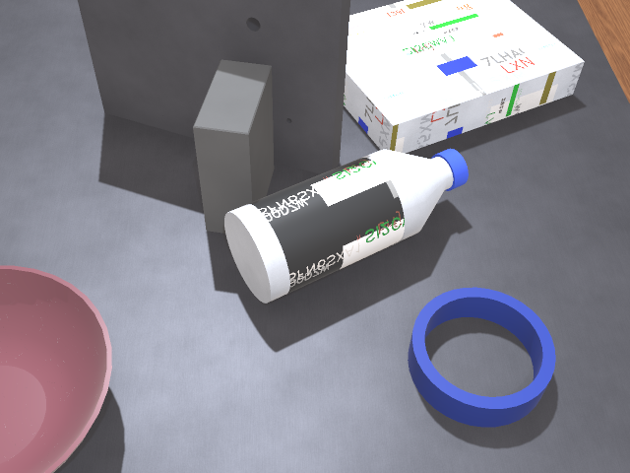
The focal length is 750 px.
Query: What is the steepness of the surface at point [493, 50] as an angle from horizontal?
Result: 0 degrees.
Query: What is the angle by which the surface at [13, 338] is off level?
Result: 36 degrees.
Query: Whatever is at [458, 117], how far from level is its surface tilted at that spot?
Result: 90 degrees.
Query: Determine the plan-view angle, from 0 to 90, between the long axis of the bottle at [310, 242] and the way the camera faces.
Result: 57 degrees.
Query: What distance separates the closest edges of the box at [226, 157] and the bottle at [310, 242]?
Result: 0.6 centimeters.
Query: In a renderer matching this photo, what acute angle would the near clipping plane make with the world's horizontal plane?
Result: 41 degrees.
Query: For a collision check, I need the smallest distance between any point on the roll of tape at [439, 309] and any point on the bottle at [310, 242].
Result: 5.3 centimeters.
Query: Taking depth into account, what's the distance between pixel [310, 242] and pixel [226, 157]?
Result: 8.3 centimeters.
